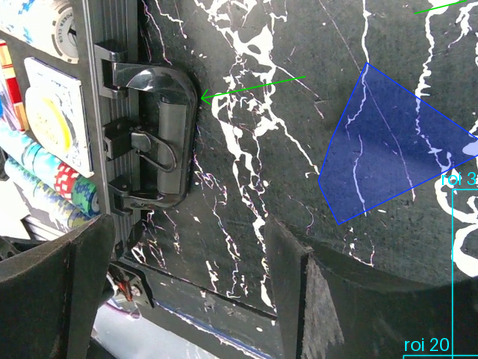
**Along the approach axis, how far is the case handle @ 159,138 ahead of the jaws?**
About 4.2 inches along the axis.

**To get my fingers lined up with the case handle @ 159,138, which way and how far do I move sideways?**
It's 1.0 inches to the left.

